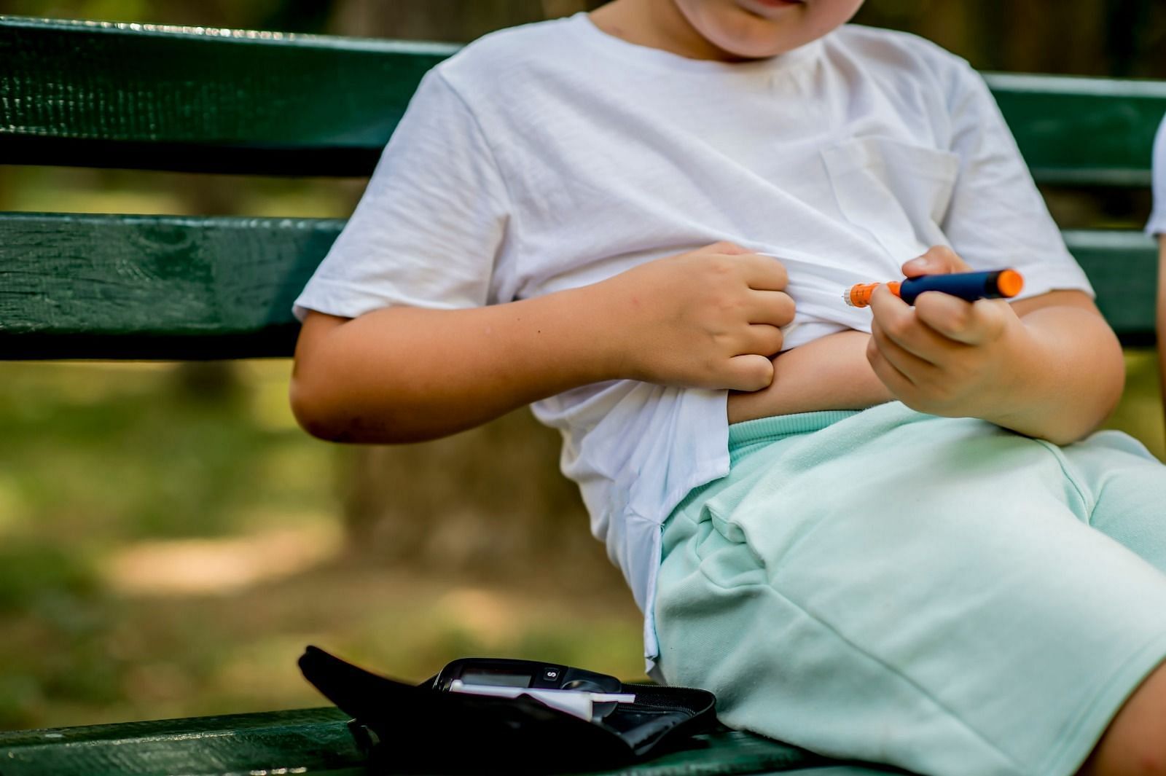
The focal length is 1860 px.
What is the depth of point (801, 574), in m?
0.954
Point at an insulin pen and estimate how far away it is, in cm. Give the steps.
Location: (942, 283)
Edges: (842, 295), (1022, 281)
Apparent size = √((1022 - 842)² + (295 - 281)²) = 181 px
Real size ≈ 8.6 cm
Distance = focal length · real size / apparent size = 1860 · 8.6 / 181 = 88.4 cm
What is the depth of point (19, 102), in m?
1.157
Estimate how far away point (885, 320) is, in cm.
90.9
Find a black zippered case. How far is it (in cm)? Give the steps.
Location: (499, 723)
Edges: (307, 678), (713, 727)
Apparent size = √((713 - 307)² + (727 - 678)²) = 409 px
Real size ≈ 19.9 cm
Distance = focal length · real size / apparent size = 1860 · 19.9 / 409 = 90.5 cm
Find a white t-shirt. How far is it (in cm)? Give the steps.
Location: (680, 182)
Edges: (318, 269), (1024, 165)
Apparent size = √((1024 - 318)² + (269 - 165)²) = 714 px
Real size ≈ 43.7 cm
Distance = focal length · real size / apparent size = 1860 · 43.7 / 714 = 113.8 cm
